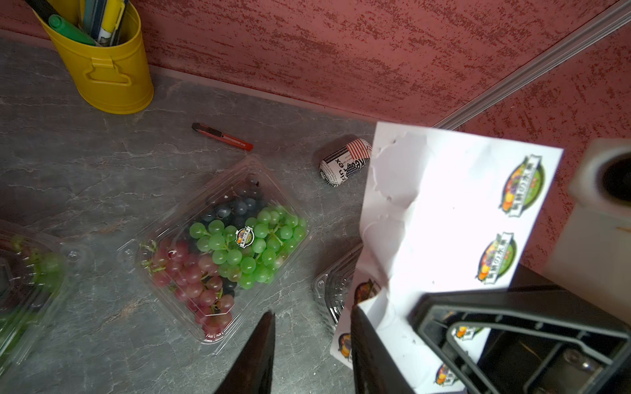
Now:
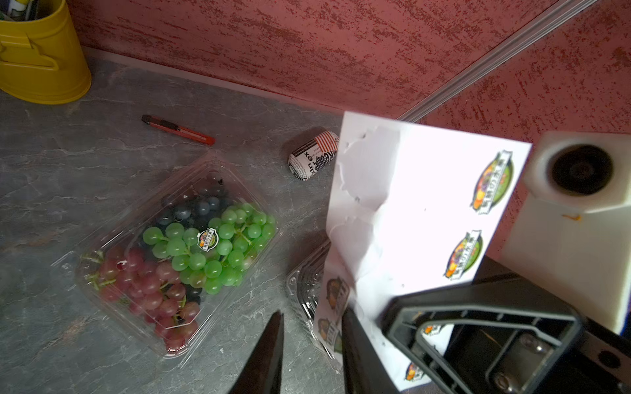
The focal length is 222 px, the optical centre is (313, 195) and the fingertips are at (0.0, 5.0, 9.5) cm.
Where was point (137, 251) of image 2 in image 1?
[183, 244]
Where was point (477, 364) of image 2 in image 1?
[514, 377]
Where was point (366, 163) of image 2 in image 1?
[397, 164]
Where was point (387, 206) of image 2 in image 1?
[417, 204]
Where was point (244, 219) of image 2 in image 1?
[277, 221]
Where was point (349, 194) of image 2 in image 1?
[381, 194]
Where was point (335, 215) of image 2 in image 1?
[368, 214]
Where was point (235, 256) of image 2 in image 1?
[268, 254]
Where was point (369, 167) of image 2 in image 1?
[399, 168]
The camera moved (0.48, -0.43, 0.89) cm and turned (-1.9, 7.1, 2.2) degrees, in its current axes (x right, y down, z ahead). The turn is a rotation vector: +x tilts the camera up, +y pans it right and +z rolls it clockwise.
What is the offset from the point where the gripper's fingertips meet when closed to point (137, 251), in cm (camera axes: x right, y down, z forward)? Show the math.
Same point in image 1: (183, 244)
Lens distortion: small
Corrected for the turn = (183, 244) rotated by (1.9, -7.1, -2.2) degrees = (146, 246)
Disparity in x = 146 - 137 = 9 px, too small to triangulate
Depth ≈ 24.4 cm
Right of the camera ≈ -19.4 cm
Down from the camera ≈ 5.8 cm
Offset = (right, down, depth) - fingertips = (-19.4, 5.8, 24.4) - (0.0, 5.0, 9.5) = (-19.4, 0.8, 14.9) cm
Is that point where the fingertips would close? no
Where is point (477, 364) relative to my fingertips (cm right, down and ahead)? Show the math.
Same point in image 1: (514, 377)
Lens distortion: small
Corrected for the turn = (514, 377) rotated by (1.9, -7.1, -2.2) degrees = (471, 342)
Disparity in y = 342 - 364 = -22 px
Pixels from centre = 342 - 195 = 147 px
Depth = (focal length × move down - pixels from centre × move ahead) / disparity = (222 × (-0.43) - 147 × 0.89) / (-22) = (-95.46 - 130.83) / (-22) = -226.29 / (-22) = 10.3 cm
Right of the camera ≈ 7.7 cm
Down from the camera ≈ 7.4 cm
Offset = (right, down, depth) - fingertips = (7.7, 7.4, 10.3) - (0.0, 5.0, 9.5) = (7.7, 2.4, 0.8) cm
Is that point where the fingertips would close? no
